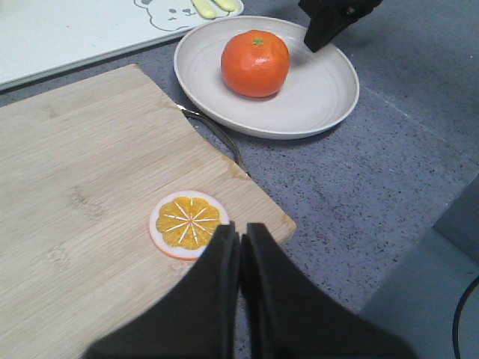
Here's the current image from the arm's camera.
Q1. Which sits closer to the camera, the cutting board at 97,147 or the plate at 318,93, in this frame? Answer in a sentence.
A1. It's the cutting board.

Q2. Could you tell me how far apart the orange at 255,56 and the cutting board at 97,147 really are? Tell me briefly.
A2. About 17.4 cm, straight-line.

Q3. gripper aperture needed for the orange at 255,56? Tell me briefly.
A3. Looks like 7.4 cm.

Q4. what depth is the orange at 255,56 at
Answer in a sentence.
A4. I'd say 36.6 cm.

